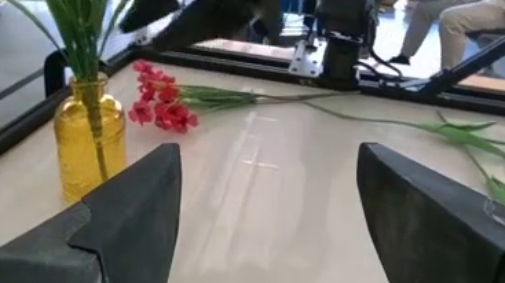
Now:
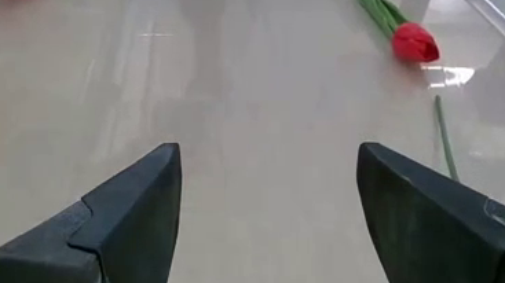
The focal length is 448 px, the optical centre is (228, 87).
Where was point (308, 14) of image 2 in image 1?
hidden
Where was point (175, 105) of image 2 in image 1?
[296, 262]
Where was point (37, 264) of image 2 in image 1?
on the gripper
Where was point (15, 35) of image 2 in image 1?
hidden
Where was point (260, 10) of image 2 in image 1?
hidden
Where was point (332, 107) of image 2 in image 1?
out of view
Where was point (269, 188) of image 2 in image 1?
out of view
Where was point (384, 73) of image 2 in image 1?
out of view
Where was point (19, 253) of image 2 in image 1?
on the gripper
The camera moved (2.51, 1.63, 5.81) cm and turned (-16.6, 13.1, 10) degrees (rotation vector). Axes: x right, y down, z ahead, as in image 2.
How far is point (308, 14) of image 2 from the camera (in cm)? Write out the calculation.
In image 1: hidden, so can't triangulate
Depth by eye ≈ 48.1 cm
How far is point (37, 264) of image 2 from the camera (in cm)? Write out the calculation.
In image 1: it moves with the camera, so can't triangulate
Depth by eye ≈ 4.4 cm
